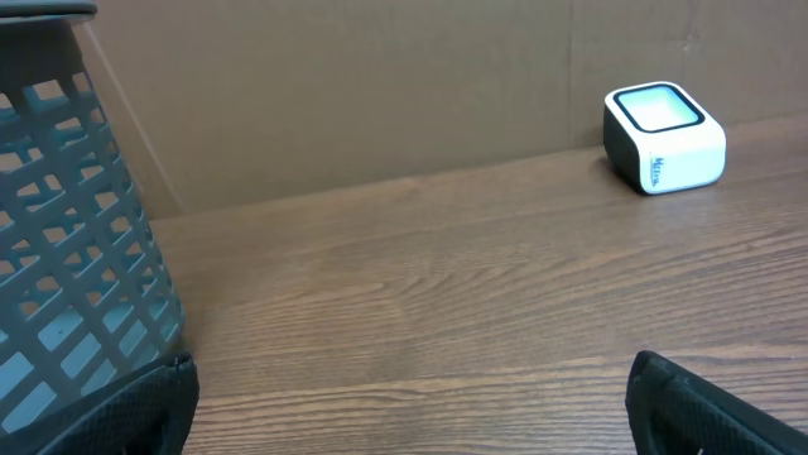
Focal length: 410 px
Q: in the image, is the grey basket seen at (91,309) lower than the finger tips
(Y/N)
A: N.
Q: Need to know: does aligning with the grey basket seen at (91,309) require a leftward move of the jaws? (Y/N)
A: Y.
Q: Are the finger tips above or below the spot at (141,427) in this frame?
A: Above.
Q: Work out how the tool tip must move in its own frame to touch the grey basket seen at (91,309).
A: Left: 7.9 inches / down: 3.5 inches / forward: 5.5 inches.
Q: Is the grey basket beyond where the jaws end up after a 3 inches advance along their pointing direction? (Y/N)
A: Y.
